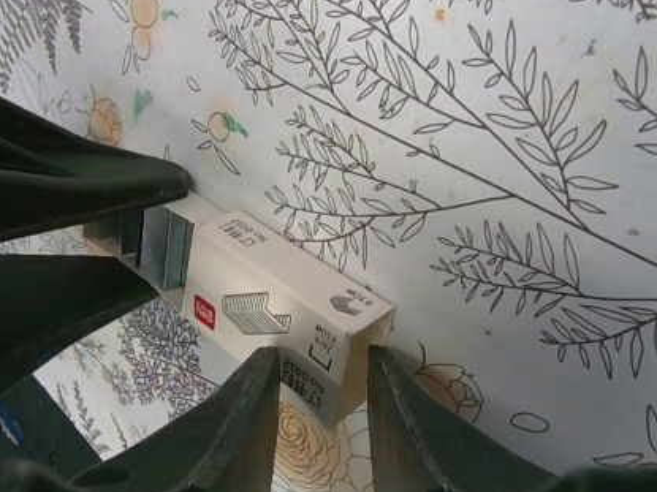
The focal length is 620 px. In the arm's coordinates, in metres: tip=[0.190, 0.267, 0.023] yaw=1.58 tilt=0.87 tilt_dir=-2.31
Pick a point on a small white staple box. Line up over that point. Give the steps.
Small white staple box: at (255, 290)
Spot straight below the gripper: (322, 360)
Offset right in the picture ≈ -0.018 m
Offset up in the picture ≈ 0.014 m
Picture right, in the arm's axes = (cos(yaw), sin(yaw)) = (cos(1.58), sin(1.58)) = (-0.009, 1.000)
Picture up, in the arm's axes = (-sin(yaw), cos(yaw)) = (-1.000, -0.009)
Move = offset right × picture right + offset up × picture up = -0.018 × (-0.009, 1.000) + 0.014 × (-1.000, -0.009) = (-0.014, -0.018) m
Target = tip + move = (0.190, 0.267) + (-0.014, -0.018) = (0.176, 0.249) m
Distance to move = √((-0.014)² + (-0.018)²) = 0.023 m
Lined up to begin with (within 0.02 m)? 0.023 ≥ 0.02, so no
